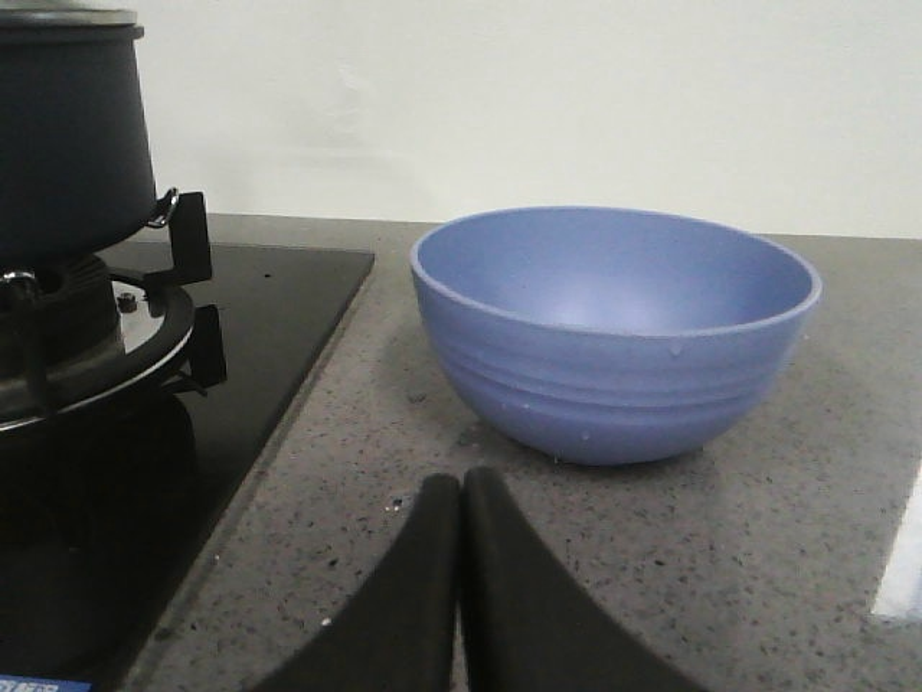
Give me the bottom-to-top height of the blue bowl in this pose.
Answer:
7.8 centimeters.
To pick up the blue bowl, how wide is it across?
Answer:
12.1 centimeters.
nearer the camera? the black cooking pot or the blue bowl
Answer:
The blue bowl.
